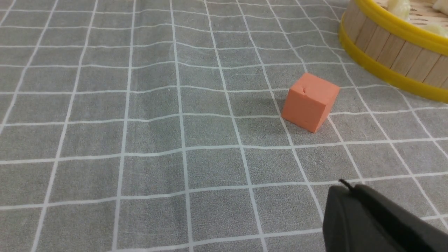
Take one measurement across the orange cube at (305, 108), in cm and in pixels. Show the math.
Physical size ≈ 4.9 cm
Endpoints: (298, 125), (320, 78)
Size in the image = sqrt((320 - 298)^2 + (125 - 78)^2) = 52 px
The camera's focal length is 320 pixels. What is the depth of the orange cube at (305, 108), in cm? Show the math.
Distance = focal length * physical size / size in the image = 320 * 4.9 / 52 = 30.2 cm
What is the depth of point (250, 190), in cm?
24.2
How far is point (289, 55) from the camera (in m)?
0.38
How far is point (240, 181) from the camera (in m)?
0.25
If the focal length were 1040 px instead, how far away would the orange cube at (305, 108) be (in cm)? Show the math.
Distance = focal length * physical size / size in the image = 1040 * 4.9 / 52 = 98.0 cm
